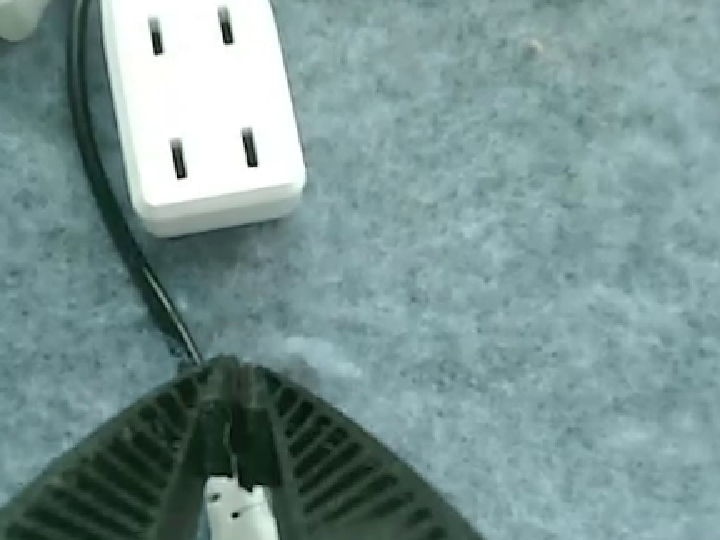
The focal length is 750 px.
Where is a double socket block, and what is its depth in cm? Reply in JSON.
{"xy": [200, 80], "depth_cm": 12.7}
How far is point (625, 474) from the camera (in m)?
0.14
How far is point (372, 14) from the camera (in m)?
0.15
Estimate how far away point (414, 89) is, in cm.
14.9
